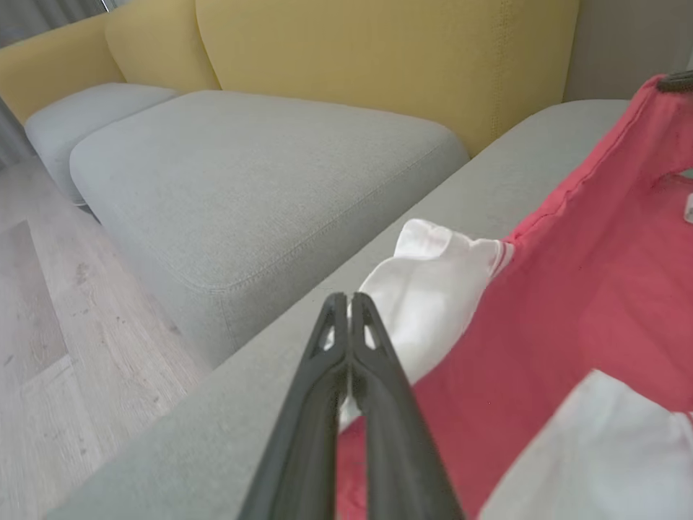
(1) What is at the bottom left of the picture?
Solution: It is a pale wood-look floor.
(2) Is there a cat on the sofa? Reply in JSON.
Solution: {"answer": "no"}
(3) closer to camera: point column 646, row 360 or the red garment at column 607, row 303?
Solution: point column 646, row 360
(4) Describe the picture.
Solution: A dark two-fingered gripper reaches towards red and white fabric lying on a grey sofa with yellow backrests, beside a pale wood-look floor.
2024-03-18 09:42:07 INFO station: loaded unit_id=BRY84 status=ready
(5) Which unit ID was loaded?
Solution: BRY84
